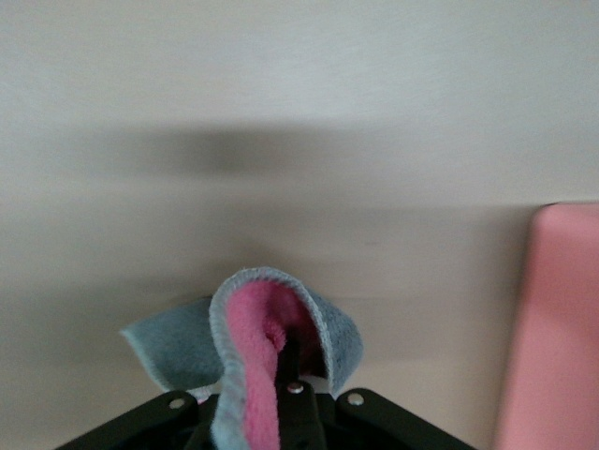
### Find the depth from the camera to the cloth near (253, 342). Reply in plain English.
Somewhere near 12.6 cm.

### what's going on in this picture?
a black gripper is holding a folded cloth that's pink on one side and blue-grey on the other, over a plain pale surface with a pink object off to the right.

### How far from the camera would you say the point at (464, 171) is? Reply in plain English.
Estimated at 24.2 cm.

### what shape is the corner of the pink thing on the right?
its visible top corner is rounded.

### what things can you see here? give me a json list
["cloth", "black gripper", "pink object", "pale surface"]

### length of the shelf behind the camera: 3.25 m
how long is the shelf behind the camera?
3.25 m

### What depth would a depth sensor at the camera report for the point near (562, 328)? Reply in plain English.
About 20.8 cm.

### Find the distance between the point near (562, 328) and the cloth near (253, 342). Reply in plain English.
My estimate is 18.8 cm.

